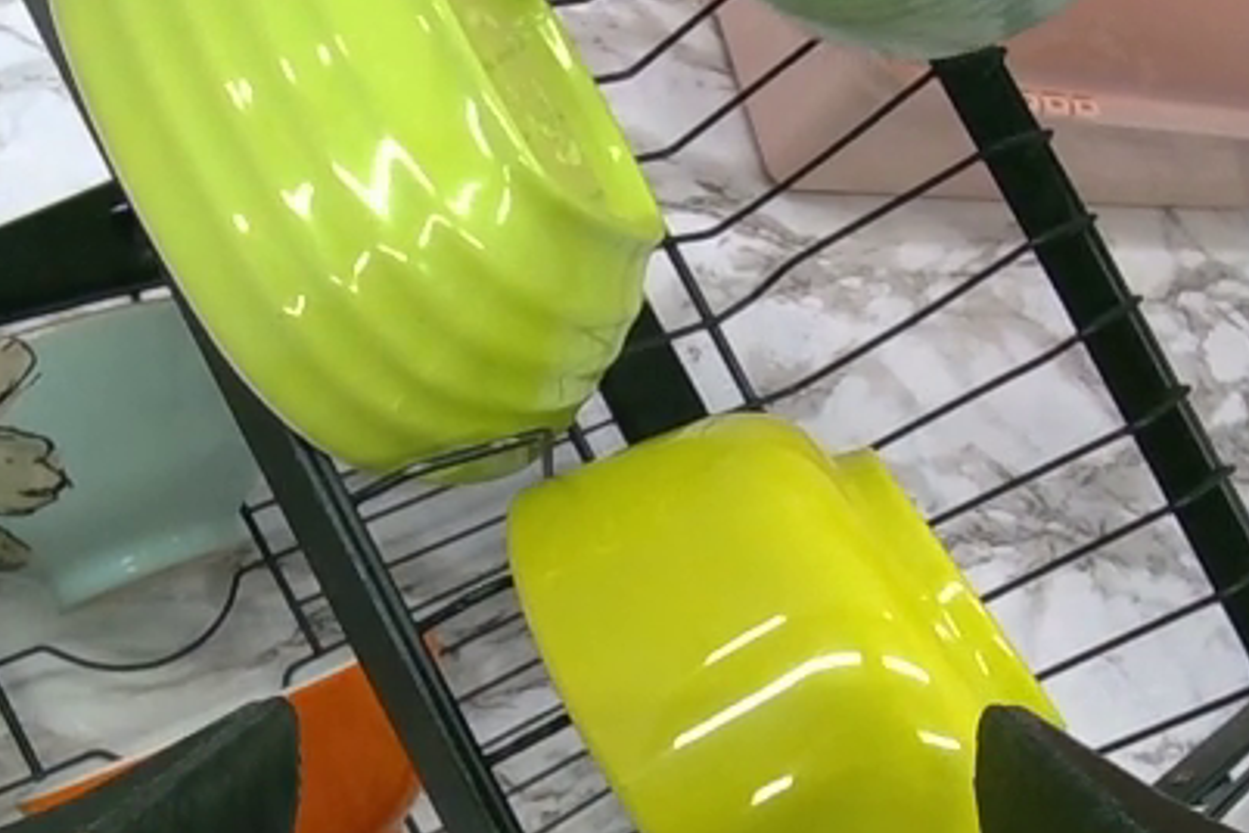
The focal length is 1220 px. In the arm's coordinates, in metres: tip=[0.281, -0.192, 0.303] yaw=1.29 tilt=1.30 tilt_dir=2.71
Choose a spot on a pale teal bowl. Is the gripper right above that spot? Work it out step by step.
Pale teal bowl: at (76, 455)
Going straight down, the gripper lands at: (586, 756)
Gap right in the picture ≈ -0.069 m
Gap up in the picture ≈ 0.102 m
Picture right, in the arm's axes = (cos(yaw), sin(yaw)) = (cos(1.29), sin(1.29)) = (0.277, 0.961)
Picture up, in the arm's axes = (-sin(yaw), cos(yaw)) = (-0.961, 0.277)
Move = gap right * picture right + gap up * picture up = -0.069 * (0.277, 0.961) + 0.102 * (-0.961, 0.277) = (-0.117, -0.038) m
Goal = tip + move = (0.281, -0.192) + (-0.117, -0.038) = (0.164, -0.230) m
Length of the move = sqrt((-0.117)^2 + (-0.038)^2) = 0.123 m
Lined up (within 0.02 m)? 0.123 >= 0.02, so no
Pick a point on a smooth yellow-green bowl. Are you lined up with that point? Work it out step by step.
Smooth yellow-green bowl: at (775, 657)
Going straight down, the gripper lands at: (586, 756)
Gap right in the picture ≈ 0.022 m
Gap up in the picture ≈ 0.014 m
Picture right, in the arm's axes = (cos(yaw), sin(yaw)) = (cos(1.29), sin(1.29)) = (0.277, 0.961)
Picture up, in the arm's axes = (-sin(yaw), cos(yaw)) = (-0.961, 0.277)
Move = gap right * picture right + gap up * picture up = 0.022 * (0.277, 0.961) + 0.014 * (-0.961, 0.277) = (-0.007, 0.025) m
Goal = tip + move = (0.281, -0.192) + (-0.007, 0.025) = (0.274, -0.167) m
Length of the move = sqrt((-0.007)^2 + 0.025^2) = 0.026 m
Lined up (within 0.02 m)? 0.026 >= 0.02, so no
